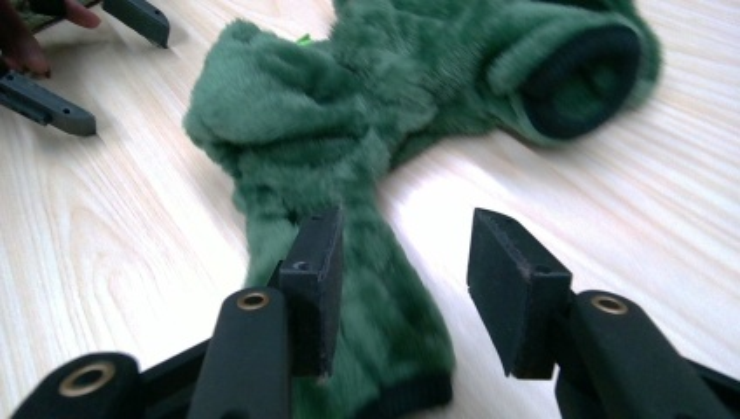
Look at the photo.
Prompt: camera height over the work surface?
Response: 5.9 in

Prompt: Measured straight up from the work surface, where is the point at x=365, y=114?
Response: 1.0 in

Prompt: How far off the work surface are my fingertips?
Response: 1.9 in

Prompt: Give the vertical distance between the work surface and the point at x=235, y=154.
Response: 1.0 in

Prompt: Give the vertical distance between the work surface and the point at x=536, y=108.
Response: 1.0 in

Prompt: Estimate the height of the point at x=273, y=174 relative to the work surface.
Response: 0.9 in

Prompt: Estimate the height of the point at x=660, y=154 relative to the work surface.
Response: 0.0 in

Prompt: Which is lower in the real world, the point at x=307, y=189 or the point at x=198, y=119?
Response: the point at x=307, y=189

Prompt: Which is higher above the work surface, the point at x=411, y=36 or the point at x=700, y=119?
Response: the point at x=411, y=36

